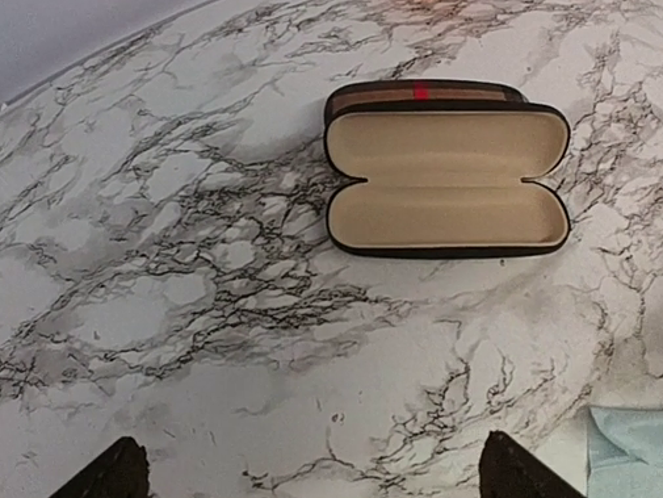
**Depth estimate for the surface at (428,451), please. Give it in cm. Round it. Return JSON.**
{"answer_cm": 23}

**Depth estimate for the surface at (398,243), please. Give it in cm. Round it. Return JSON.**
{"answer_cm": 28}

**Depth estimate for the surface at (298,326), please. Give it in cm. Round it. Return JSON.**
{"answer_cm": 28}

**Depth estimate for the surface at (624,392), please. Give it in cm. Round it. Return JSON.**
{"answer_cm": 23}

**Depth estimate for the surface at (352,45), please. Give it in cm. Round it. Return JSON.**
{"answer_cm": 39}

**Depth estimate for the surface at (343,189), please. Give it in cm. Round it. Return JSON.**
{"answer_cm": 30}

